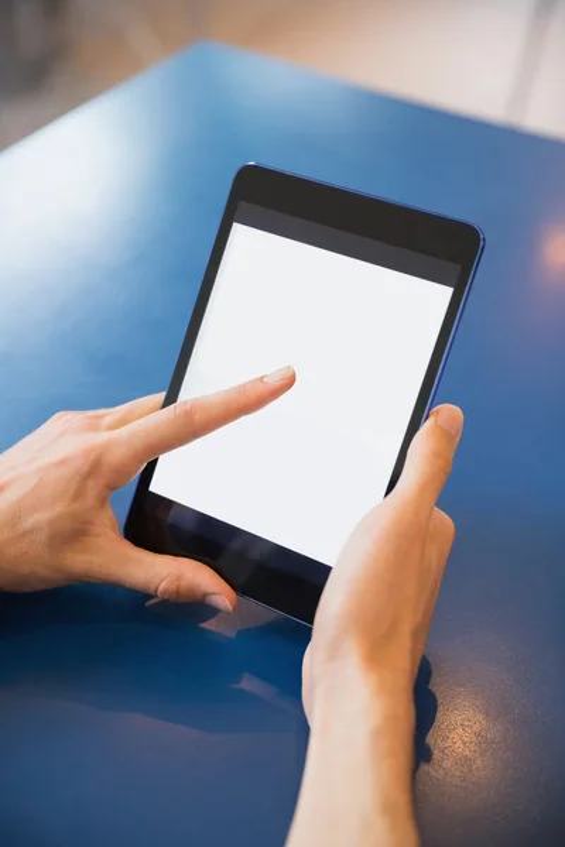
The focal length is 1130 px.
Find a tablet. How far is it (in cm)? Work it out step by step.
Location: (342, 394)
Endpoints: (228, 580), (372, 199)
Size in the image = √((372 - 228)² + (580 - 199)²) = 407 px
True size ≈ 18.5 cm
Distance = focal length · true size / size in the image = 1130 · 18.5 / 407 = 51.4 cm
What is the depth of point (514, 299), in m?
0.659
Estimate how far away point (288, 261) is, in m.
0.525
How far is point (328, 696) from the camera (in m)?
0.441
